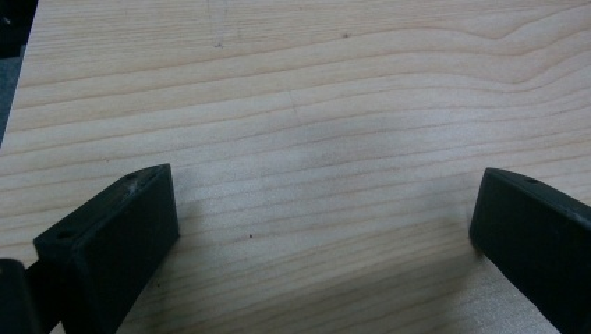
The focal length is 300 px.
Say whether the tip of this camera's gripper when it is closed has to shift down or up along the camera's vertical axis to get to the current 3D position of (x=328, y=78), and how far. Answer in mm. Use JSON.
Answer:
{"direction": "up", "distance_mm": 42}

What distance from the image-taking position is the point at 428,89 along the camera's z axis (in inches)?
4.70

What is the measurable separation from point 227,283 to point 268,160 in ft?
0.137

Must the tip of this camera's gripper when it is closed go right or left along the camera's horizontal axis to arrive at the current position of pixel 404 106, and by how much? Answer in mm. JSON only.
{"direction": "right", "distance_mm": 32}

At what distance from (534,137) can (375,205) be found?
67mm

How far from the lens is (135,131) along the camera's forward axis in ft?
0.361

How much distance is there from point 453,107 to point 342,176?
0.175 ft

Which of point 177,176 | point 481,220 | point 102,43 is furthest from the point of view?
point 102,43

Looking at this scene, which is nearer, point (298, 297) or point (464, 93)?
point (298, 297)

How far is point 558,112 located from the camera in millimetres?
115

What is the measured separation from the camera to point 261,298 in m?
0.087

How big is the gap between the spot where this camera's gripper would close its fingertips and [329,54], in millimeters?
56

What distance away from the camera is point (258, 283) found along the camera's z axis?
0.089 metres

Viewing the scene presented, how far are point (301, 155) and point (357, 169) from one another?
0.066 ft

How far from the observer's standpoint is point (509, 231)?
2.88 inches

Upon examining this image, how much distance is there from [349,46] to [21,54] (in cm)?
13.9

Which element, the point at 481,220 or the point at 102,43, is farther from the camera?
the point at 102,43

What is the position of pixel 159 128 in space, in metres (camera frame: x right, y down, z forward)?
(-0.049, -0.014, 0.110)

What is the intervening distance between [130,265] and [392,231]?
7.3cm

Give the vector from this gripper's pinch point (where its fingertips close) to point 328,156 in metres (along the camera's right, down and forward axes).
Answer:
(0.001, -0.010, -0.006)

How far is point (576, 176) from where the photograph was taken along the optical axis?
0.104 metres

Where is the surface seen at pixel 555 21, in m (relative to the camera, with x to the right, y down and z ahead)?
(0.118, -0.066, 0.136)

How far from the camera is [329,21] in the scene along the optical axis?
0.135m

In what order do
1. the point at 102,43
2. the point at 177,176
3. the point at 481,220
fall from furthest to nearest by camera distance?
the point at 102,43
the point at 177,176
the point at 481,220

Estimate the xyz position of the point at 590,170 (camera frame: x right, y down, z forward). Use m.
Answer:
(0.103, 0.001, 0.105)

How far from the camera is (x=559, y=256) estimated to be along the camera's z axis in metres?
0.061

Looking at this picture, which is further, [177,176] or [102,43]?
[102,43]
